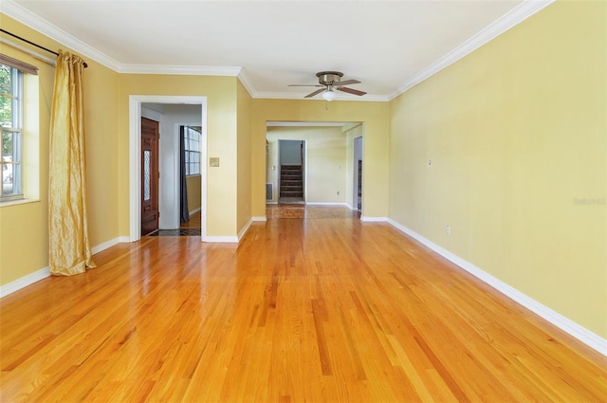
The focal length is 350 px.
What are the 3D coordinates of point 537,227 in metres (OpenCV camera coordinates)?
(1.93, 0.21, 2.91)

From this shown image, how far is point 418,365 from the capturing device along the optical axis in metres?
2.12

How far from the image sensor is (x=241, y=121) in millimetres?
5738

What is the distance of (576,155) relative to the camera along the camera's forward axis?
2514 mm

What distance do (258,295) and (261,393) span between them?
4.67ft

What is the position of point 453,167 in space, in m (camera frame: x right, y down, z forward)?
(1.88, -0.43, 4.42)

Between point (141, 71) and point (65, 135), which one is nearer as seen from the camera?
point (65, 135)

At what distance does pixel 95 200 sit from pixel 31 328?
2396 millimetres

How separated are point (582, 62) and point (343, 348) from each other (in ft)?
8.44

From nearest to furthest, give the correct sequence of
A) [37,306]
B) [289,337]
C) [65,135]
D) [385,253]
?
[289,337] < [37,306] < [65,135] < [385,253]

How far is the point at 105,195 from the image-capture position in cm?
488

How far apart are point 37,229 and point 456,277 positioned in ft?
14.3

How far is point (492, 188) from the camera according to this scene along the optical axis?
3.57 m

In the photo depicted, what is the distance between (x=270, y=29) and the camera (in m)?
3.70

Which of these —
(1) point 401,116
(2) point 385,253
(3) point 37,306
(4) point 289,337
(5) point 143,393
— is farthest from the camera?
(1) point 401,116

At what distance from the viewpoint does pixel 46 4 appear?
3193mm

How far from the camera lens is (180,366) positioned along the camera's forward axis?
6.86ft

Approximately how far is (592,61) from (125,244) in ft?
18.3

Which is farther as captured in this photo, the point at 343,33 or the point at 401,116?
the point at 401,116

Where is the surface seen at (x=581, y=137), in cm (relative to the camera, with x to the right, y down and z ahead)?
(194, -45, 247)

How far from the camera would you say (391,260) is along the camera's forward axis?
4.50 metres

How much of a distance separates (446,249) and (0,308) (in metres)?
4.66

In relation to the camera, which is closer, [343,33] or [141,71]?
[343,33]
